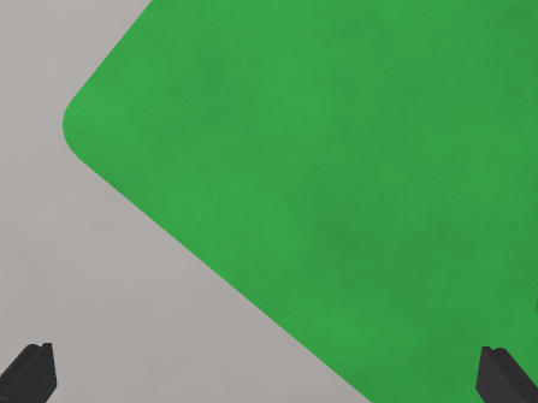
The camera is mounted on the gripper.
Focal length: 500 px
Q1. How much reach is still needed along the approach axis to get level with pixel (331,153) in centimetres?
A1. 10 cm

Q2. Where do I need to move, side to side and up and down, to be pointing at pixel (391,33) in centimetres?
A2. 5 cm to the right, 8 cm up

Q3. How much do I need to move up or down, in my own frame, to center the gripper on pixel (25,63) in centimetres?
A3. 7 cm up

